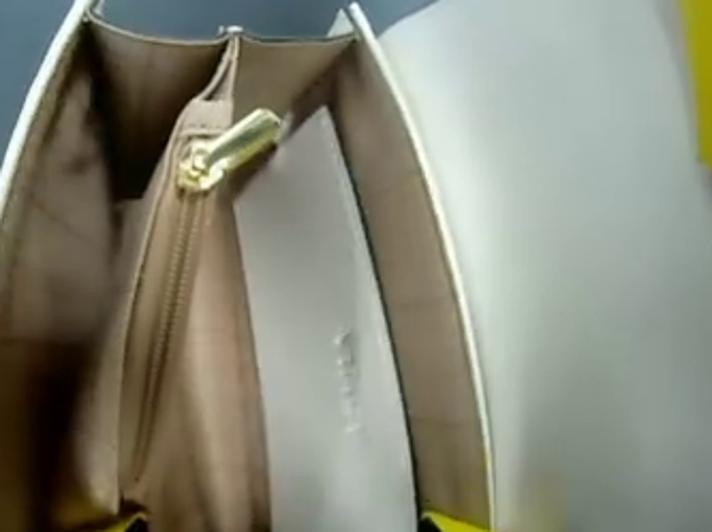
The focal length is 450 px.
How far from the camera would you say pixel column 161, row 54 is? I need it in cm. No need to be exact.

Looks like 9 cm.

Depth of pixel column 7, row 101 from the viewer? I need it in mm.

I'd say 155 mm.

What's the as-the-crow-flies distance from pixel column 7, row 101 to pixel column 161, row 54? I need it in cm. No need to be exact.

Roughly 13 cm.

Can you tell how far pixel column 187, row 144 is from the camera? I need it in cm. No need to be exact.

Roughly 9 cm from the viewpoint.

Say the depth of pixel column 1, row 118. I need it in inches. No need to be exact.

Roughly 6 in from the viewpoint.

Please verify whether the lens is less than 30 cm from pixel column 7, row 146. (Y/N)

Y

